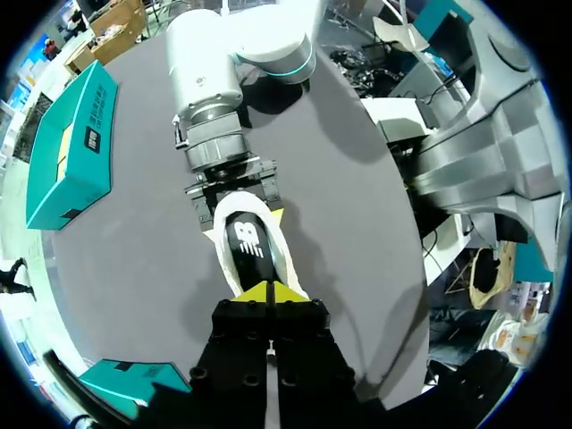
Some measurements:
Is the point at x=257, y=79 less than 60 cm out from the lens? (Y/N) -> Y
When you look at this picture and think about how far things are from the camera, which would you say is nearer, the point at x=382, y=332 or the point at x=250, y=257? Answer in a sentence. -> Comparing how far the point at x=382, y=332 and the point at x=250, y=257 are from the camera, the nearer is the point at x=250, y=257.
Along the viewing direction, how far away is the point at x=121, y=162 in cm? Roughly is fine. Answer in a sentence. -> The point at x=121, y=162 lies at roughly 30 cm from the camera.
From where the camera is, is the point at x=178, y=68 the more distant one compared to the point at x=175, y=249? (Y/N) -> N
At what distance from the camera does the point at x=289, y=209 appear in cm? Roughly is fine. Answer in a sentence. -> The z-distance from the camera to the point at x=289, y=209 is 33 cm.
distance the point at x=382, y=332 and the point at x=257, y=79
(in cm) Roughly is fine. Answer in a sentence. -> The vector from the point at x=382, y=332 to the point at x=257, y=79 has a length of 63 cm.
